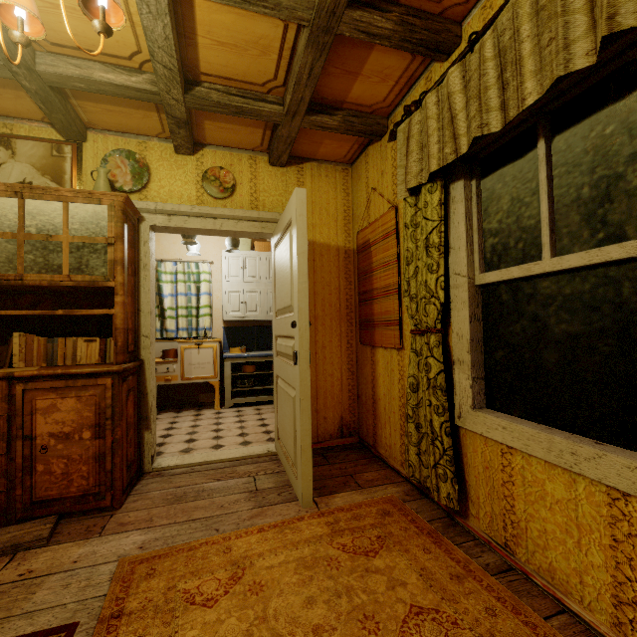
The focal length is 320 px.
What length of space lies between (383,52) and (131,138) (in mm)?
2194

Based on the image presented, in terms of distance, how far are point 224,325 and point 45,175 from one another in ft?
10.6

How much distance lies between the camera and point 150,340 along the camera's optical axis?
2.76 metres

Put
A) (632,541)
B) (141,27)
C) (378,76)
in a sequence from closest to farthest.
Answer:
(632,541) → (141,27) → (378,76)

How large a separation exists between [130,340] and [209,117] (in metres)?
1.91

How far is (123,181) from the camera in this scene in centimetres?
275

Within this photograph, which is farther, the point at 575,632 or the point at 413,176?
the point at 413,176

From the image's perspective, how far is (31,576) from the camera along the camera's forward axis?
1562 mm

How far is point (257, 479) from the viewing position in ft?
8.30

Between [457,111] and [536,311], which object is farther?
[457,111]

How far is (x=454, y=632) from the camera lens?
1.21 m

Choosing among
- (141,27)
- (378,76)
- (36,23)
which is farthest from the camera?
(378,76)

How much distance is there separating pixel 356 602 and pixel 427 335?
4.54ft

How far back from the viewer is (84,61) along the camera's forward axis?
2023mm

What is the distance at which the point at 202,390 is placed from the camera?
17.5ft

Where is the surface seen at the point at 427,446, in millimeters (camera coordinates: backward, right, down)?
(-2029, 694, 815)

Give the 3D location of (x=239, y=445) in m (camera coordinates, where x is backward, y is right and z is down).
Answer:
(-3.29, -0.82, 1.31)

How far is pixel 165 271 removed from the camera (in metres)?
5.15

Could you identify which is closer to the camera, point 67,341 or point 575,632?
point 575,632

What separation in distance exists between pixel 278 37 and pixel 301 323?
173 centimetres

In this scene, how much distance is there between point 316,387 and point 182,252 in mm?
3583

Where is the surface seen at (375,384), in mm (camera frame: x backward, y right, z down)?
(-2922, 525, 607)

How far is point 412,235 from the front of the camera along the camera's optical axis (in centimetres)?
213
